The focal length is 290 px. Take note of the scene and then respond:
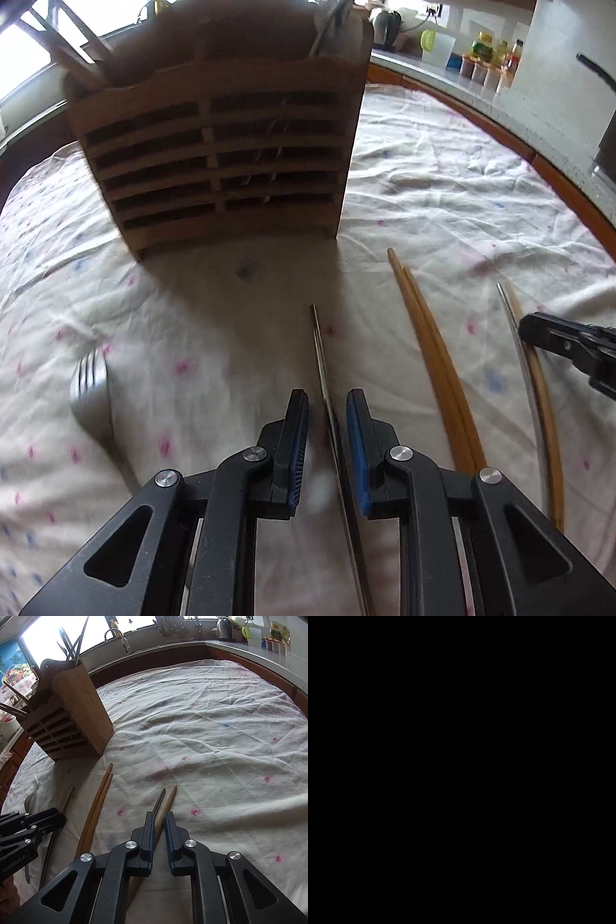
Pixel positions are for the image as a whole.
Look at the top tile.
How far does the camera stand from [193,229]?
0.184 meters

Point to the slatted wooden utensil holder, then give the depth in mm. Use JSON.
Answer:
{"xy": [227, 157], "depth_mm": 145}

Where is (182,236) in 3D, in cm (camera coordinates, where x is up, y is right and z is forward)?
(4.9, -8.6, 18.6)

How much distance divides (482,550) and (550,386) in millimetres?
166

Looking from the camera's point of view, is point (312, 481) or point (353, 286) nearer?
point (312, 481)

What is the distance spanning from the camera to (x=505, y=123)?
0.419 meters

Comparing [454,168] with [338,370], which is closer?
[338,370]

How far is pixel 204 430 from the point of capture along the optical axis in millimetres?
130

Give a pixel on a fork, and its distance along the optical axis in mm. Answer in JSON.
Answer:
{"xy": [89, 384], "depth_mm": 125}

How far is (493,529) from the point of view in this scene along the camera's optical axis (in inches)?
1.61

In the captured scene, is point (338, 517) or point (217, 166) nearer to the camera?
point (338, 517)

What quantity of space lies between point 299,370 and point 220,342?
0.046 m

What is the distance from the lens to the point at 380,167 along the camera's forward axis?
274 millimetres

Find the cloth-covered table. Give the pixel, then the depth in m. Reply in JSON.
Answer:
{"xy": [441, 190], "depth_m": 0.260}

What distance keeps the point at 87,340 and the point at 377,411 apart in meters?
0.180

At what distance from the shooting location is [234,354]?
0.153 metres

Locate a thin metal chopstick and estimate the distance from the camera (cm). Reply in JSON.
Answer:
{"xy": [320, 347], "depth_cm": 15.9}

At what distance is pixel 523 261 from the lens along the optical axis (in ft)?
0.698

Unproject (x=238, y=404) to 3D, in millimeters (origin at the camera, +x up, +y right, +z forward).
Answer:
(-47, -34, 138)

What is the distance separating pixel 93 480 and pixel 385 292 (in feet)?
0.679

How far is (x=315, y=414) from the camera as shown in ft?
0.452
